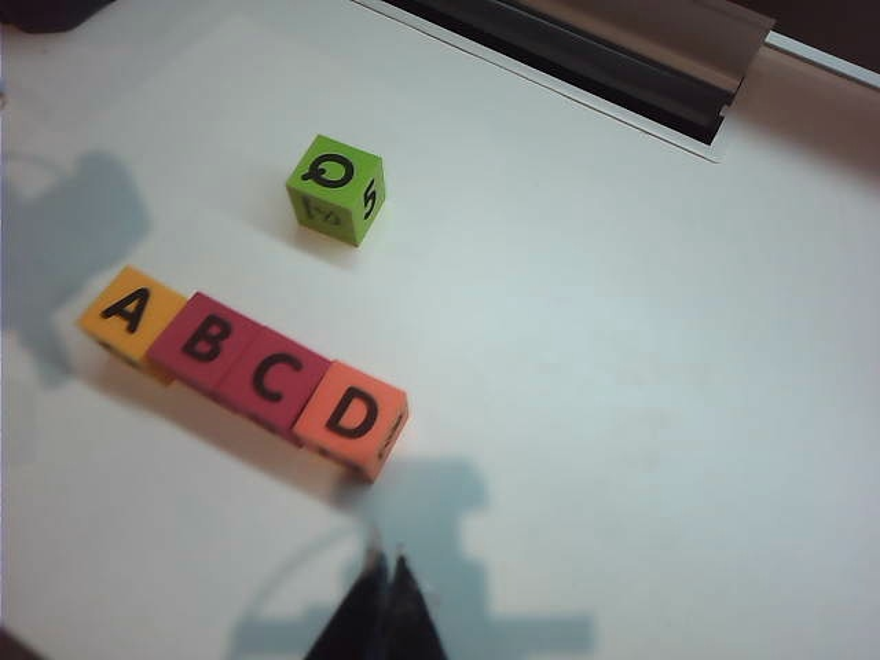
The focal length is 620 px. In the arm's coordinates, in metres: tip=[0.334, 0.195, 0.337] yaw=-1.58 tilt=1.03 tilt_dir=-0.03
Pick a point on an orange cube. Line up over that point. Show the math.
Orange cube: at (354, 414)
Where the gripper would land: (417, 634)
Error right in the image ≈ -0.043 m
Error up in the image ≈ 0.115 m
Image right, in the arm's axes = (cos(yaw), sin(yaw)) = (cos(-1.58), sin(-1.58)) = (-0.009, -1.000)
Image up, in the arm's axes = (-sin(yaw), cos(yaw)) = (1.000, -0.009)
Move = error right × image right + error up × image up = -0.043 × (-0.009, -1.000) + 0.115 × (1.000, -0.009) = (0.115, 0.042) m
Goal = tip + move = (0.334, 0.195) + (0.115, 0.042) = (0.449, 0.237) m
Length of the move = √(0.115² + 0.042²) = 0.122 m
Lined up before the move (within 0.02 m)? 0.122 ≥ 0.02, so no
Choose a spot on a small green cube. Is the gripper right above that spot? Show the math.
Small green cube: at (337, 187)
Where the gripper would land: (417, 634)
Error right in the image ≈ -0.069 m
Error up in the image ≈ 0.277 m
Image right, in the arm's axes = (cos(yaw), sin(yaw)) = (cos(-1.58), sin(-1.58)) = (-0.009, -1.000)
Image up, in the arm's axes = (-sin(yaw), cos(yaw)) = (1.000, -0.009)
Move = error right × image right + error up × image up = -0.069 × (-0.009, -1.000) + 0.277 × (1.000, -0.009) = (0.278, 0.067) m
Goal = tip + move = (0.334, 0.195) + (0.278, 0.067) = (0.612, 0.262) m
Length of the move = √(0.278² + 0.067²) = 0.286 m
Lined up (within 0.02 m)? 0.286 ≥ 0.02, so no
